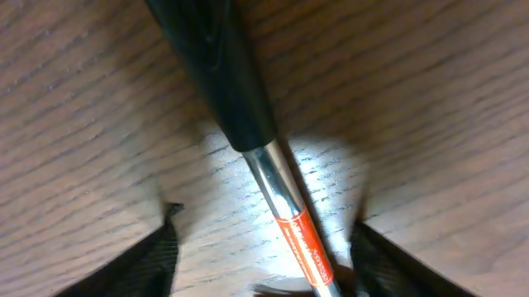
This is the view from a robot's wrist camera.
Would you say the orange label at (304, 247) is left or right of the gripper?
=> Right, I think.
